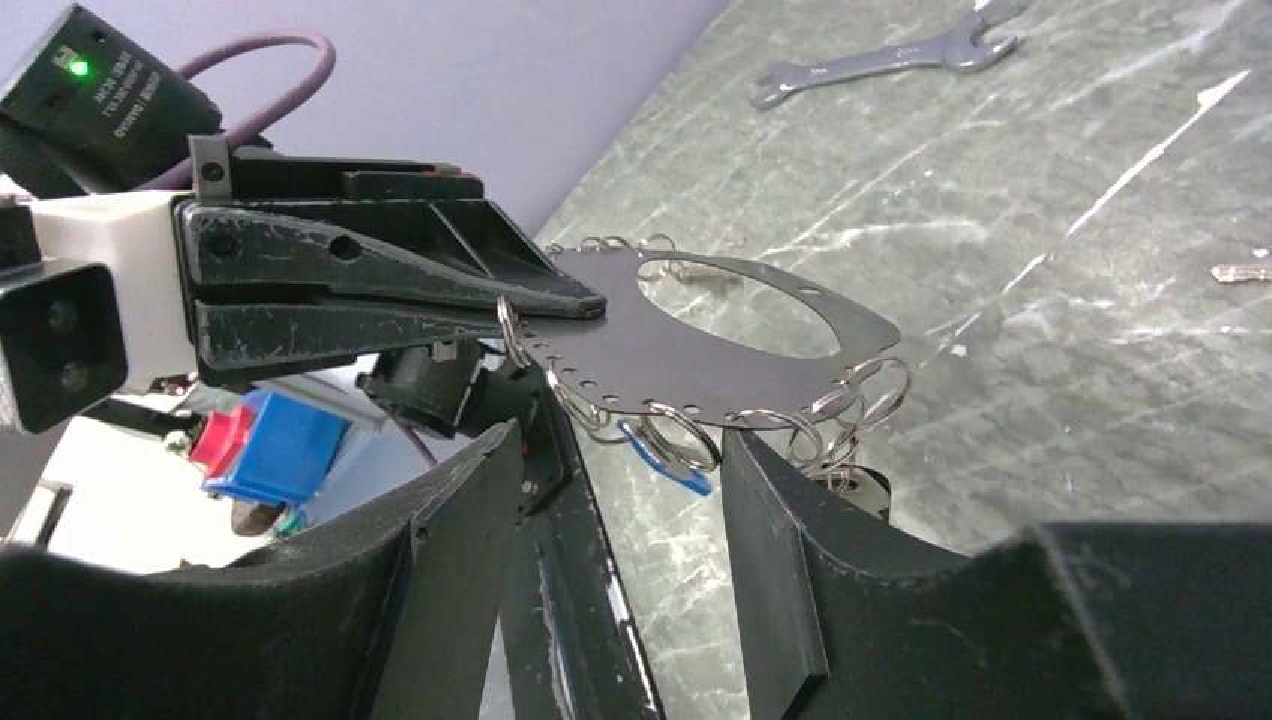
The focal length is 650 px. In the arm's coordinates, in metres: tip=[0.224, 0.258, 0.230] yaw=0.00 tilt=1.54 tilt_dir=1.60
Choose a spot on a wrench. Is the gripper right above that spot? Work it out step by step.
Wrench: at (951, 51)
Spot straight below the gripper: (988, 632)
Offset right in the image ~ 0.090 m (measured parallel to the ground, though from here the point appears left of the landing spot)
Offset up in the image ~ 0.344 m
Image right, in the arm's axes = (cos(yaw), sin(yaw)) = (cos(0.00), sin(0.00)) = (1.000, 0.000)
Image up, in the arm's axes = (-sin(yaw), cos(yaw)) = (0.000, 1.000)
Move = offset right * image right + offset up * image up = 0.090 * (1.000, 0.000) + 0.344 * (0.000, 1.000) = (0.090, 0.344) m
Goal = tip + move = (0.224, 0.258) + (0.090, 0.344) = (0.314, 0.602) m
Length of the move = sqrt(0.090**2 + 0.344**2) = 0.356 m
Lined up (within 0.02 m)? 0.356 >= 0.02, so no
